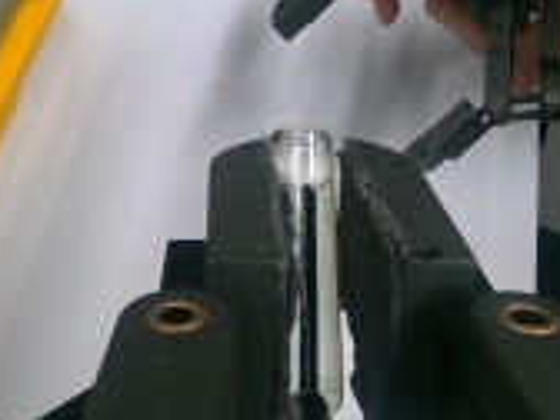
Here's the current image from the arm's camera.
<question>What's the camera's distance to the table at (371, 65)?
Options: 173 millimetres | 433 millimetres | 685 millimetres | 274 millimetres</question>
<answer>433 millimetres</answer>
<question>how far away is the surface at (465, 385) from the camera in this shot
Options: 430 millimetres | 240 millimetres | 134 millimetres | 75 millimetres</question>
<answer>75 millimetres</answer>
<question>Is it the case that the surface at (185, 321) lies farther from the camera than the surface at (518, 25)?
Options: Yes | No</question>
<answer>No</answer>
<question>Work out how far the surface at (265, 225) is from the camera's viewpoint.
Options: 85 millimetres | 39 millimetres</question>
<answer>85 millimetres</answer>
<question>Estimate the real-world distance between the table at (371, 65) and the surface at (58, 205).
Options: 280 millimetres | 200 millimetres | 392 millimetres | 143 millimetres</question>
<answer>200 millimetres</answer>
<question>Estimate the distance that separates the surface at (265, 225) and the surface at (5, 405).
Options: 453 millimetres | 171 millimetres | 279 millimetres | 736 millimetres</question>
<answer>279 millimetres</answer>
